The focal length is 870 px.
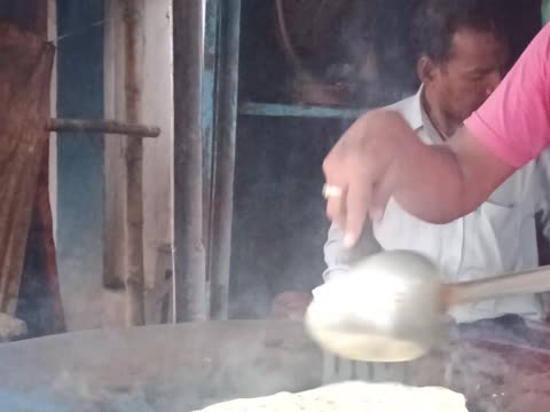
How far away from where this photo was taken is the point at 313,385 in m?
1.46

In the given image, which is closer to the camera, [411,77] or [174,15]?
[174,15]

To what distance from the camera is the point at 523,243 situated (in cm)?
287

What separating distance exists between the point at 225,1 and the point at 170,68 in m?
0.54

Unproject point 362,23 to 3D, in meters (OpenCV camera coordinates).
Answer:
(0.29, -0.61, 2.90)

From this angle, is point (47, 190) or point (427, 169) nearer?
point (427, 169)

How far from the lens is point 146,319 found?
3.19 m

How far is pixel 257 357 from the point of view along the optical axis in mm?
1496

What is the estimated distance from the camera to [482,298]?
1075 millimetres

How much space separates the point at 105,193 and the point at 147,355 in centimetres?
172

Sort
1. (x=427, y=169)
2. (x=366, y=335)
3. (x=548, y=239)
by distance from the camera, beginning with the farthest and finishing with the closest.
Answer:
(x=548, y=239)
(x=427, y=169)
(x=366, y=335)

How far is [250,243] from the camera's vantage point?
9.87ft

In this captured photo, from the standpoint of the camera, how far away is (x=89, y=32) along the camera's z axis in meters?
3.04

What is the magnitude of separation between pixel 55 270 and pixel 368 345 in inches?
67.8

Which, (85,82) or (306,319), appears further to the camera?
(85,82)

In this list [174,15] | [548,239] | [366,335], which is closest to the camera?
[366,335]

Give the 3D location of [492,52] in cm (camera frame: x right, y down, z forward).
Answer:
(69, -49, 273)

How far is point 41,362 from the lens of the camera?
53.5 inches

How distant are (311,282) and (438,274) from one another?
6.34 ft

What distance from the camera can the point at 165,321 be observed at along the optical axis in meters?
3.38

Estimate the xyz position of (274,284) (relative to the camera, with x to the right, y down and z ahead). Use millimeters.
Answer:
(-2, 279, 3082)

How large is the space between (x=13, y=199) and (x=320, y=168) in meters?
1.07

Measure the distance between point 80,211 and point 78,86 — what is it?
447mm
